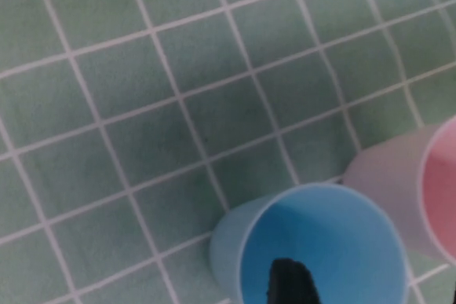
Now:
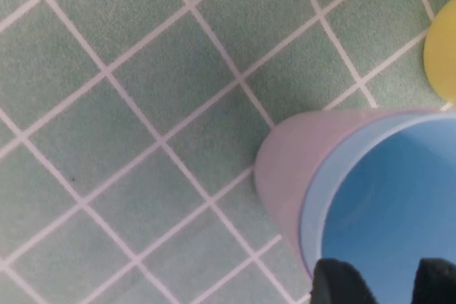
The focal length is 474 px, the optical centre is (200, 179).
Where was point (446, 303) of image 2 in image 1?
on the gripper
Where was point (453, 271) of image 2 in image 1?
on the gripper
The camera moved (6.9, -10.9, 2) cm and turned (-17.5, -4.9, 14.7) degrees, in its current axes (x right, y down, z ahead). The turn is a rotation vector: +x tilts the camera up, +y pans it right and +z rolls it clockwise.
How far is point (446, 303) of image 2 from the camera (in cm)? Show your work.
Match in image 1: it moves with the camera, so can't triangulate
Depth by eye ≈ 10.5 cm
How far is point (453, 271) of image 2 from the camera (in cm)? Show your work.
Match in image 1: it moves with the camera, so can't triangulate
Depth by eye ≈ 10.6 cm
